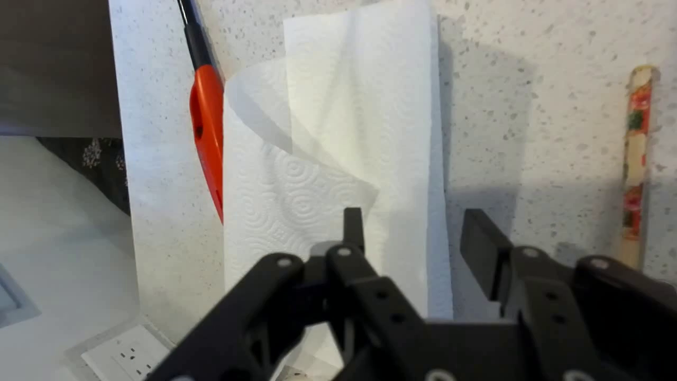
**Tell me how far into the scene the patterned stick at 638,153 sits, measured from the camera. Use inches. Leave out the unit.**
6.7

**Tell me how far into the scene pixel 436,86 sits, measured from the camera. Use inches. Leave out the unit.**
8.2

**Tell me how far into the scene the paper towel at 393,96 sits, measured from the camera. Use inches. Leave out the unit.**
8.5

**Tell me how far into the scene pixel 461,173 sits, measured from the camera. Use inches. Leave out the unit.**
9.0

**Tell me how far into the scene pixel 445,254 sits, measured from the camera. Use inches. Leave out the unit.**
9.5

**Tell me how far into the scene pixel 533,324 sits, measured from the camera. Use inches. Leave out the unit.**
3.4

